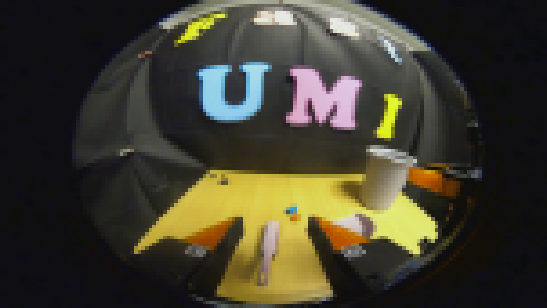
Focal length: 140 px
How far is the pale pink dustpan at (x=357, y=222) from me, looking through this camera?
Around 36.2 centimeters.
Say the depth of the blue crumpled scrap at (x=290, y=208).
44.8 centimeters.
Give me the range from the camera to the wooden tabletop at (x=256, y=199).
I'd estimate 52.3 centimeters.
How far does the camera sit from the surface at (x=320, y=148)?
The surface at (x=320, y=148) sits about 66.3 centimeters away.
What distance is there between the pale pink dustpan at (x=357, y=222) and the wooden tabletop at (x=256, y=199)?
It's about 40.2 centimeters.
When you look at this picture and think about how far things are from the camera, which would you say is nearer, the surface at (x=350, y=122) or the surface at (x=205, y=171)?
the surface at (x=350, y=122)
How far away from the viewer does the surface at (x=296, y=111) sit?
About 57.8 centimeters from the camera.
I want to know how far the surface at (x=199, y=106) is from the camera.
The surface at (x=199, y=106) sits about 55.5 centimeters away.
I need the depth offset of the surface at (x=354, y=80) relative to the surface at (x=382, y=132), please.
Approximately -10.1 centimeters.
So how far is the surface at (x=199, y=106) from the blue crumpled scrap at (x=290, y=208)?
Approximately 65.0 centimeters.
